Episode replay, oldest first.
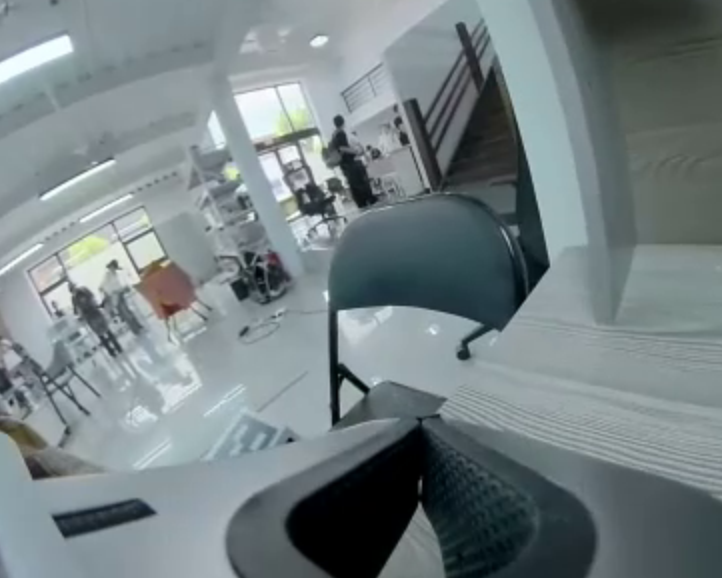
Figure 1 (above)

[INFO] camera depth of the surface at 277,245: 3522 millimeters.
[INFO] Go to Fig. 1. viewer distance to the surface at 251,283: 3392 millimeters.
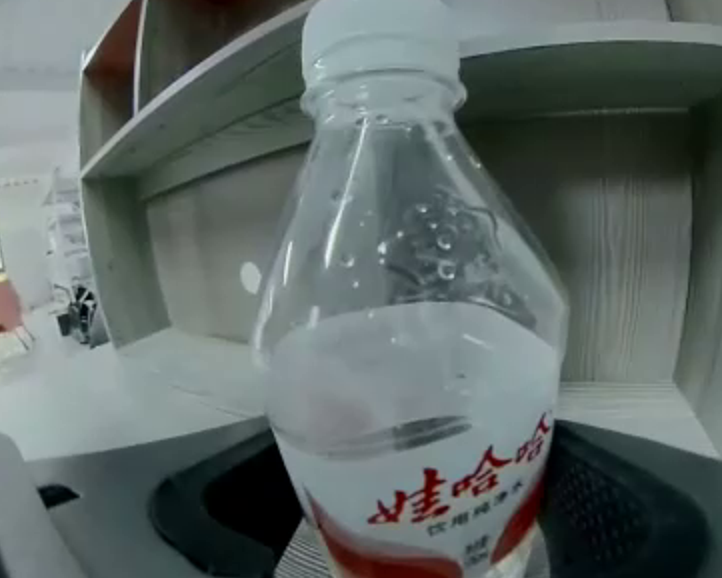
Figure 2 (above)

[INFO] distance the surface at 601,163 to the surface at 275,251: 401 millimeters.
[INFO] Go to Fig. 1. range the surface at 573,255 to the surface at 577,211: 48 millimeters.
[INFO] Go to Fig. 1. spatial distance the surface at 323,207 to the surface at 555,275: 4118 millimeters.
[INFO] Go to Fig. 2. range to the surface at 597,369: 246 millimeters.
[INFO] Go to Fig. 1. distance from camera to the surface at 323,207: 4138 millimeters.
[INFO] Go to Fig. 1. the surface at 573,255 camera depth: 257 millimeters.
